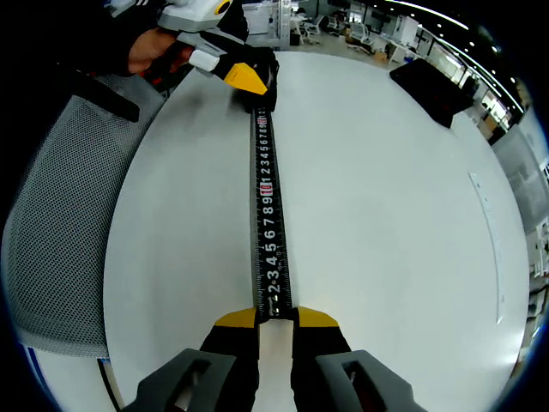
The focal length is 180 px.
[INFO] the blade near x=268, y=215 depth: 0.14 m.
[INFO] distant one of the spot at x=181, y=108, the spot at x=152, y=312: The spot at x=181, y=108.
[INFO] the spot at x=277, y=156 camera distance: 0.18 m.
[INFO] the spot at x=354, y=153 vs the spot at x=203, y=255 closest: The spot at x=203, y=255.
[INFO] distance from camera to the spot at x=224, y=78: 0.16 m.
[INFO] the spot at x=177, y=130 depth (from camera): 0.21 m.
